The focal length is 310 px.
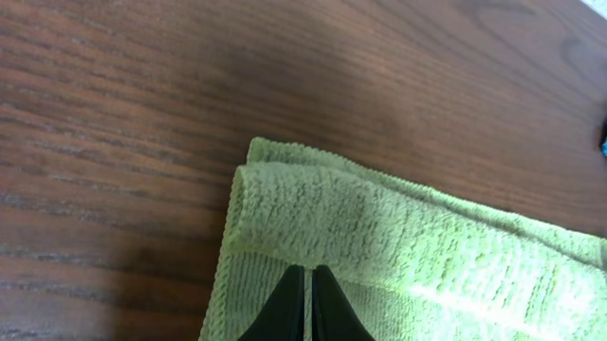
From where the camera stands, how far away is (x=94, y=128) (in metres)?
0.104

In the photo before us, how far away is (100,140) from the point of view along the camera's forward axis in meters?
0.104

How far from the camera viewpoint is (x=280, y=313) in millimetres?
64

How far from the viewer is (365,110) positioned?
0.523 ft

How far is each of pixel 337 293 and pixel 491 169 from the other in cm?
16.8

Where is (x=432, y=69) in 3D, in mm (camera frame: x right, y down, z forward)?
(79, -63, 191)

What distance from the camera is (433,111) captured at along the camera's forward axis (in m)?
0.183

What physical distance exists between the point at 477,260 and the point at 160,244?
0.139 metres

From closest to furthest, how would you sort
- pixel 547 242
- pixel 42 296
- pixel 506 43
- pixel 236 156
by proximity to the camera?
1. pixel 42 296
2. pixel 236 156
3. pixel 547 242
4. pixel 506 43

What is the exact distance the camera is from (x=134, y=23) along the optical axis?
0.384 feet

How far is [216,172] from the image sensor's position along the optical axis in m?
0.119

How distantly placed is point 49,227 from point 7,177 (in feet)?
0.062

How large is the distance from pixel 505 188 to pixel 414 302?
0.111 metres

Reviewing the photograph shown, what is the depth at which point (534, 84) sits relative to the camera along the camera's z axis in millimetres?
246

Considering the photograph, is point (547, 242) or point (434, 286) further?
point (547, 242)

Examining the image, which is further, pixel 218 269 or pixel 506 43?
pixel 506 43

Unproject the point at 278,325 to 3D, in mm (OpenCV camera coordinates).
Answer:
(-5, 30, 59)

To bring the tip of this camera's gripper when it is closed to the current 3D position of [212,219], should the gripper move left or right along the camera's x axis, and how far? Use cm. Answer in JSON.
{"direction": "left", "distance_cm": 3.4}

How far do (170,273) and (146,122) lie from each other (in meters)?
0.054

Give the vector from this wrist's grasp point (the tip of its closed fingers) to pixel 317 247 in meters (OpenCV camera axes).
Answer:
(0.005, -0.005, 0.022)

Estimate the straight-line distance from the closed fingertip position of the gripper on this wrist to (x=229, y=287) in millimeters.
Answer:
29

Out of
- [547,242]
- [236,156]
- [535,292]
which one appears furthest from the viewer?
[547,242]

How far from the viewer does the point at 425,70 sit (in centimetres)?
18.8

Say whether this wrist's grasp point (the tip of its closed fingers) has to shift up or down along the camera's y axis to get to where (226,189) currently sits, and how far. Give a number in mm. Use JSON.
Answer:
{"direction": "up", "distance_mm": 26}

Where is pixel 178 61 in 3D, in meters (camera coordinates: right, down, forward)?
(-0.050, -0.044, 0.122)

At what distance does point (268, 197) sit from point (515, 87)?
22.4 cm
